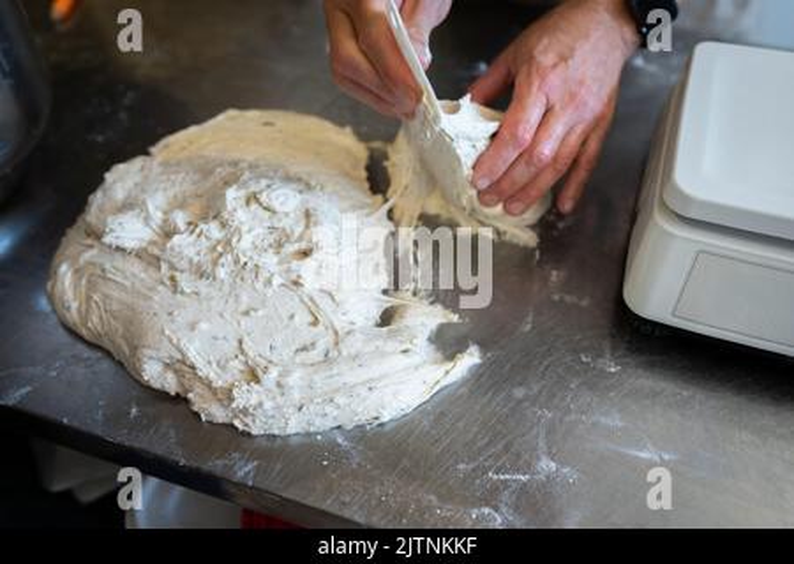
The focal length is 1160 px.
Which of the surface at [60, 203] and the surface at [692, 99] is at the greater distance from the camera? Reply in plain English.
The farther one is the surface at [60, 203].

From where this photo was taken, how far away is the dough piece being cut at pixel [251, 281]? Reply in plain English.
I'd say 87.5 centimetres.

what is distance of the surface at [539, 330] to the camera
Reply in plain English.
The depth is 91.0 centimetres.

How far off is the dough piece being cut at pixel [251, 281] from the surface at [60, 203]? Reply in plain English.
Somewhere around 24.8 centimetres.

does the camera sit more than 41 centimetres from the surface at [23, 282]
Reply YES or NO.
YES

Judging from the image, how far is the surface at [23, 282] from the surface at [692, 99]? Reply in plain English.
Straight line: 55.1 centimetres.

